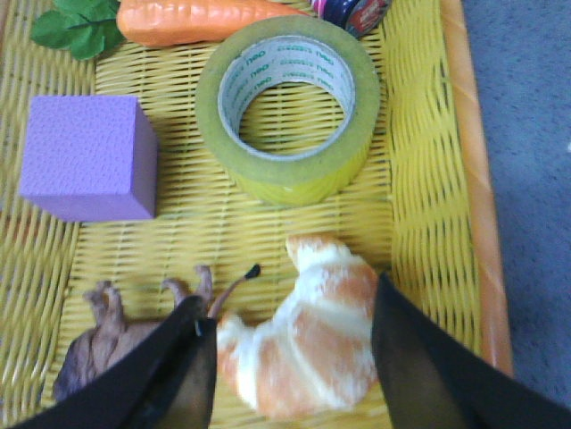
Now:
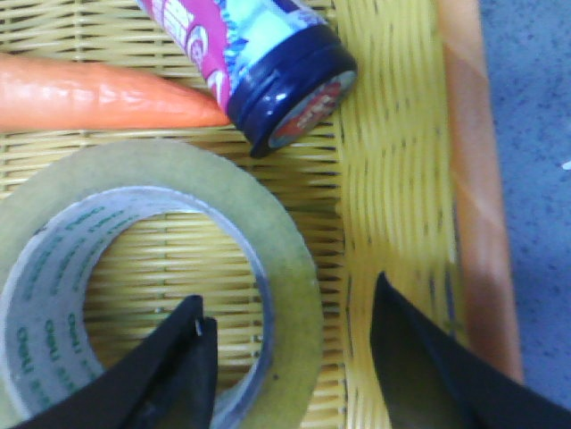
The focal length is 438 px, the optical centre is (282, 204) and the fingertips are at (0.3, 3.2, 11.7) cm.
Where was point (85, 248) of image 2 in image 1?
[245, 90]
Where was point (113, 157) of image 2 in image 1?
[272, 23]
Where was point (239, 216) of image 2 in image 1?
[335, 45]
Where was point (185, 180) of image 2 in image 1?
[308, 30]
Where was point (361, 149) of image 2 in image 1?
[396, 36]
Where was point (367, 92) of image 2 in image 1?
[398, 5]
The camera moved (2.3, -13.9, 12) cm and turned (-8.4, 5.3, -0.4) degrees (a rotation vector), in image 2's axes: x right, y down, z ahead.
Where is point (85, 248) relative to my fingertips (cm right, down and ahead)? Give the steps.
In image 1: (245, 90)
Lens distortion: small
Corrected for the turn = (245, 90) rotated by (8.4, -5.3, 0.4) degrees = (202, 16)
Disparity in y = 16 - 248 = -232 px
Pixels from centre = 16 - 204 = -188 px
Depth = (focal length × move down - pixels from centre × move ahead) / disparity = (438 × (-13.9) - (-188) × 12) / (-232) = (-6088.2 - (-2256)) / (-232) = -3832.2 / (-232) = 16.5 cm
Right of the camera = (x - centre x) × depth / focal length = (85 - 282) × 16.5 / 438 = -7.4 cm
Down from the camera = (y - centre y) × depth / focal length = (248 - 204) × 16.5 / 438 = 1.7 cm
From the fingertips = (right, down, depth) - fingertips = (-7.4, 1.7, 16.5) - (0.3, 3.2, 11.7) = (-7.7, -1.5, 4.8) cm
Between the fingers? no
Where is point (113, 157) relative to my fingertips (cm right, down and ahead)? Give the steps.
In image 1: (272, 23)
Lens distortion: small
Corrected for the turn = (272, 23) rotated by (8.4, -5.3, 0.4) degrees = (230, -59)
Disparity in y = -59 - 157 = -216 px
Pixels from centre = -59 - 204 = -263 px
Depth = (focal length × move down - pixels from centre × move ahead) / disparity = (438 × (-13.9) - (-263) × 12) / (-216) = (-6088.2 - (-3156)) / (-216) = -2932.2 / (-216) = 13.6 cm
Right of the camera = (x - centre x) × depth / focal length = (113 - 282) × 13.6 / 438 = -5.2 cm
Down from the camera = (y - centre y) × depth / focal length = (157 - 204) × 13.6 / 438 = -1.5 cm
From the fingertips = (right, down, depth) - fingertips = (-5.2, -1.5, 13.6) - (0.3, 3.2, 11.7) = (-5.5, -4.7, 1.9) cm
Between the fingers? no
